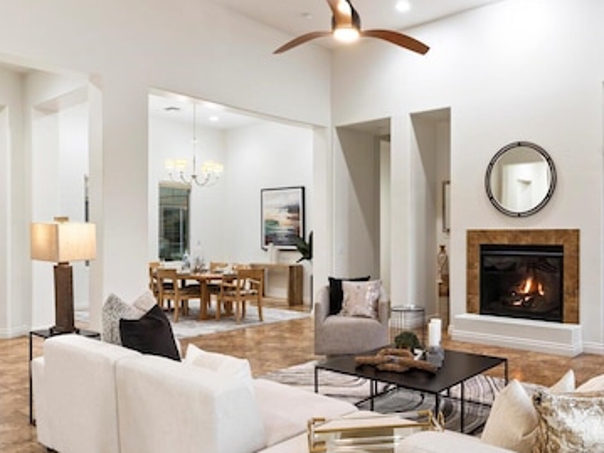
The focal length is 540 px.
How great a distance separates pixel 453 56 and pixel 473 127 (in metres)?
0.91

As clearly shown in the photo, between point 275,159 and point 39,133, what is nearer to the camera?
point 39,133

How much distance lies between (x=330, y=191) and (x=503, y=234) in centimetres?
261

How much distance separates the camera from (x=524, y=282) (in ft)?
18.9

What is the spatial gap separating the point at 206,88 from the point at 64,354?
3850 millimetres

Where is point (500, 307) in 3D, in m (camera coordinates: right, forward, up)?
(2.29, 5.92, -0.93)

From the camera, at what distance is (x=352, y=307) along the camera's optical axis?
518 centimetres

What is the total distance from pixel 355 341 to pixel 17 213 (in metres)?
4.62

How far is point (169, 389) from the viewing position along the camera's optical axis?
7.36 feet

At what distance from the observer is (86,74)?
17.5 feet

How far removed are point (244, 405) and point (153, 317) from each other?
1.02m

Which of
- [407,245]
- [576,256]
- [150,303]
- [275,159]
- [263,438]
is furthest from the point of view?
[275,159]

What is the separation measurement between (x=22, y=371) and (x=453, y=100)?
5212 mm

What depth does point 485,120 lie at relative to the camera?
5.99 metres

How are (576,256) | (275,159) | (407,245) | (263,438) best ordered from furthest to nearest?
(275,159), (407,245), (576,256), (263,438)

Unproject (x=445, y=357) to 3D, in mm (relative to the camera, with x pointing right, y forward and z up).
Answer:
(982, 3579, -901)

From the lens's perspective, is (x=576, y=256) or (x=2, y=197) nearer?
(x=576, y=256)

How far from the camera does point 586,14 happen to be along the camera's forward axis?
515 cm

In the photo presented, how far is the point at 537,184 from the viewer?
5.57 metres

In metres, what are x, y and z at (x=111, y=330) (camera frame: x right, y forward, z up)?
(-0.99, 3.11, -0.56)

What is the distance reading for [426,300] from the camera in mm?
7085

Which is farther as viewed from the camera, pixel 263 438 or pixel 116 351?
pixel 116 351

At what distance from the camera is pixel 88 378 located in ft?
9.20
